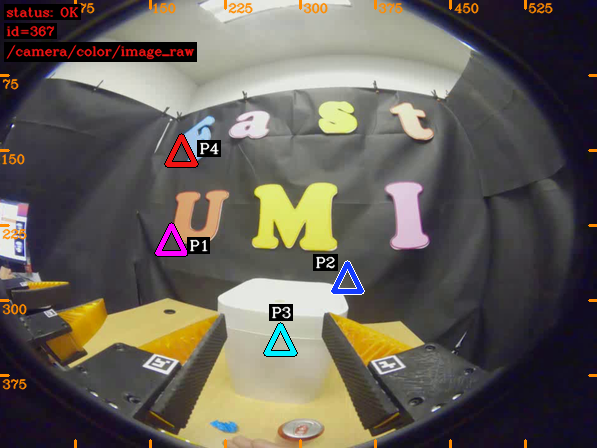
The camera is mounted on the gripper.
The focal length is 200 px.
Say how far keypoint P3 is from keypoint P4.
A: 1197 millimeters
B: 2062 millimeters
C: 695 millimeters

A

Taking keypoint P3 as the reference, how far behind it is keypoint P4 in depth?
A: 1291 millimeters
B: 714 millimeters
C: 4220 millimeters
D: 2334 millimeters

B

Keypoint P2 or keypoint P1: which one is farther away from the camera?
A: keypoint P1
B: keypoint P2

A

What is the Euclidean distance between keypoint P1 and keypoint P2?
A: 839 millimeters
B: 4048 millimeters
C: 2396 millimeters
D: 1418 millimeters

A

